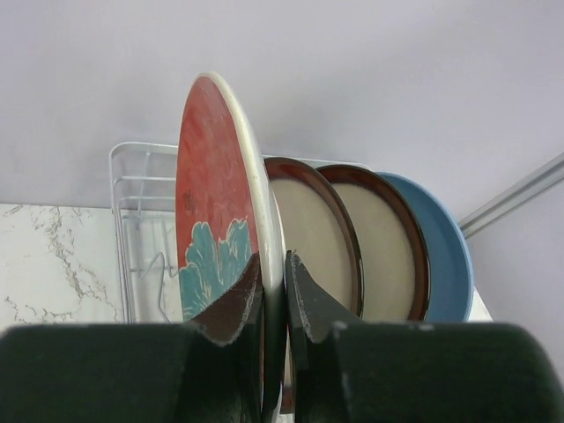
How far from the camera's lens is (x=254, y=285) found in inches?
4.13

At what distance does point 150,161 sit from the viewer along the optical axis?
1.103ft

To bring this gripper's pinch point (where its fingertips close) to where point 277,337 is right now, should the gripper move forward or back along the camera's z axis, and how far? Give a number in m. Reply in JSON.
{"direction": "back", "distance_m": 0.043}

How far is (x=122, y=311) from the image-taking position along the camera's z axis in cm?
32.5

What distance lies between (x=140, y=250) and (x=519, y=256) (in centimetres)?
61.2

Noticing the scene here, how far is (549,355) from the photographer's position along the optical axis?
32 millimetres

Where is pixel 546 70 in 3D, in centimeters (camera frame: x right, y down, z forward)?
(28.7, -15.2, 36.7)

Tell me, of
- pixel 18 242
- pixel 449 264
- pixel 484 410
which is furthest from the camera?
pixel 18 242

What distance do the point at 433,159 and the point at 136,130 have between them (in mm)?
369

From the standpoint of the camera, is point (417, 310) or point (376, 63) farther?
point (376, 63)

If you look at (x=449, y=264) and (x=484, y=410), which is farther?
(x=449, y=264)

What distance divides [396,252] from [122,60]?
0.833ft

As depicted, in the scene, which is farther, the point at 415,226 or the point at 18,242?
the point at 18,242

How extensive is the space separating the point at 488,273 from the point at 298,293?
0.67 meters

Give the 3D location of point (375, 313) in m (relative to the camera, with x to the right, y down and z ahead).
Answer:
(0.078, 0.082, 0.280)

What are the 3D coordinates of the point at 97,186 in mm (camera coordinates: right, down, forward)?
(-185, -26, 346)

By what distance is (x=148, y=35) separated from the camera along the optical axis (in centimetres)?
23.6

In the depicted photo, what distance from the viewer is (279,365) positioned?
0.344 feet

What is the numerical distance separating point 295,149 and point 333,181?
0.07 meters

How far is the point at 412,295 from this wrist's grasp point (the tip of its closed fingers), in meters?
0.16

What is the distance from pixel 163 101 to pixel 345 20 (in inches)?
6.23

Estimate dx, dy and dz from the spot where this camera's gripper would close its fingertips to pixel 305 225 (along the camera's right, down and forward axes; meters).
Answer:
(0.020, -0.011, 0.106)

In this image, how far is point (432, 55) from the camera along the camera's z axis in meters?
0.31

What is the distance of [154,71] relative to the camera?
260mm

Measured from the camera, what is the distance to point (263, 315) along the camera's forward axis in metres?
0.10

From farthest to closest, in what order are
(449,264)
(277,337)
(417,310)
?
(449,264) > (417,310) > (277,337)

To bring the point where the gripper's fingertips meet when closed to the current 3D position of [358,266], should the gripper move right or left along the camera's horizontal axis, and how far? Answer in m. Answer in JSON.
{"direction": "right", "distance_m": 0.052}
